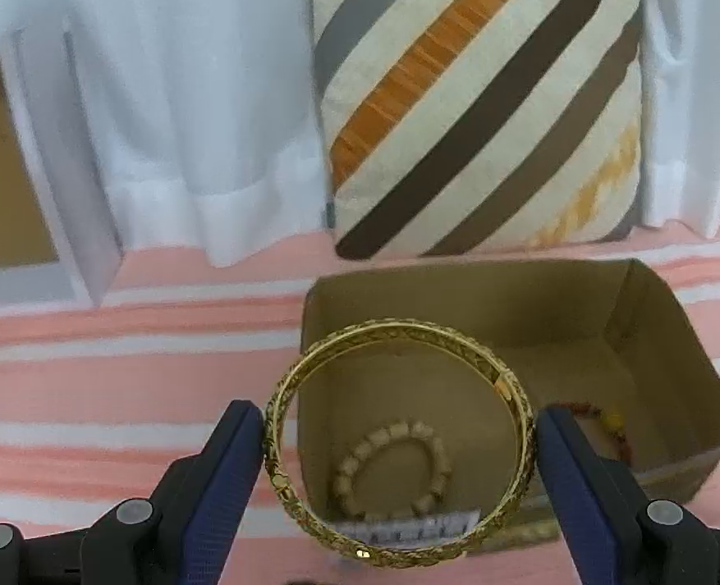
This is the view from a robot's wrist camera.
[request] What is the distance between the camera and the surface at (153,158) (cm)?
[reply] 54.4 cm
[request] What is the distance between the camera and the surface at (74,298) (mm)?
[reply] 517 mm
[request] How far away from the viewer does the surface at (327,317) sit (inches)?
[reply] 15.8 in
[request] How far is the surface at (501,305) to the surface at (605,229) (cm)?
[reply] 24.7 cm
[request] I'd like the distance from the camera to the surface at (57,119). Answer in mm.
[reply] 429 mm
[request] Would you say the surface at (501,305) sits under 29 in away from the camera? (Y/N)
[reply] Y
